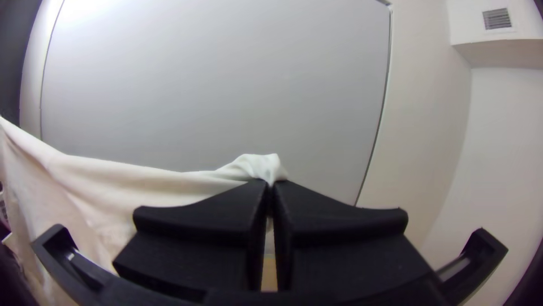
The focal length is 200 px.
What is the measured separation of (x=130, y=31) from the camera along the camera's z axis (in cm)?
54.3

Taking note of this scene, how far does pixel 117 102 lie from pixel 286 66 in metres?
0.67

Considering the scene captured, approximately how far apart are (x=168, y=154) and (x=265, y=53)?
510 millimetres

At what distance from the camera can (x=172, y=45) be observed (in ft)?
1.91

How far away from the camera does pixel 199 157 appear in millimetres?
668

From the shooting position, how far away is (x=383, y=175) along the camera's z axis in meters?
0.69

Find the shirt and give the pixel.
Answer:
(142, 184)

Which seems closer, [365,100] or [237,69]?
[237,69]

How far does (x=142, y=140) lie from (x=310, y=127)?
643 mm

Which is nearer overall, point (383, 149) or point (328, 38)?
point (328, 38)

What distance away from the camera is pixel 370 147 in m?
0.75

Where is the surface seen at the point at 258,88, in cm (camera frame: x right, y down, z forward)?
(-4.5, -14.0, 65.0)

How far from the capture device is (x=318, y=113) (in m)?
0.69

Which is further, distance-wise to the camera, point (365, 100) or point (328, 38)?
point (365, 100)

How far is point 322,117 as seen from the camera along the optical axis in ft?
2.29

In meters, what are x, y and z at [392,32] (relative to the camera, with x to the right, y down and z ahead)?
(0.529, -0.428, 0.650)

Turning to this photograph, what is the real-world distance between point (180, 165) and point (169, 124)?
15.7 centimetres

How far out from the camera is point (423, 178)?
0.50 metres
